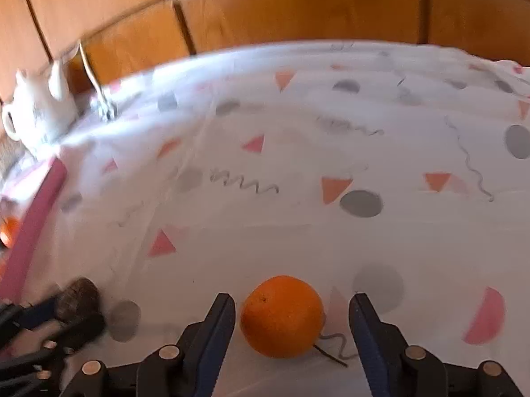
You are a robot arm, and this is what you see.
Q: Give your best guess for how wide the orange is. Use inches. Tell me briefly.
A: Somewhere near 1.5 inches.
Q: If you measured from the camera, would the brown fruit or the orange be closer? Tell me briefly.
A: Looks like the orange.
